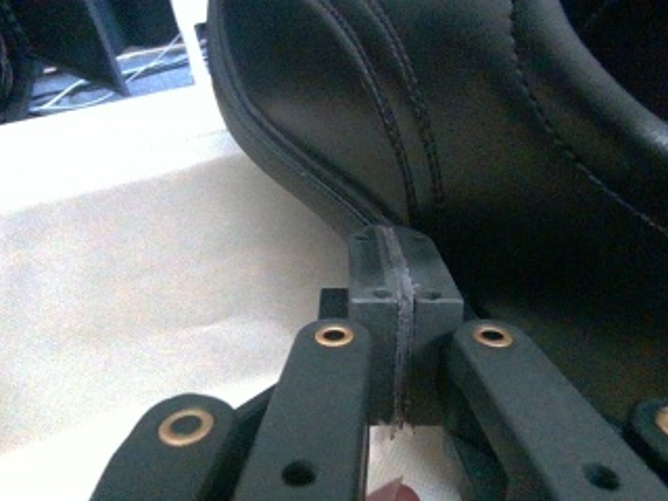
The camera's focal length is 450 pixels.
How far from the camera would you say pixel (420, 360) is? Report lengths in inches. 3.2
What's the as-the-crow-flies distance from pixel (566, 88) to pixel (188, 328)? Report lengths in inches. 5.8
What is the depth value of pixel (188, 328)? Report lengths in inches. 6.8
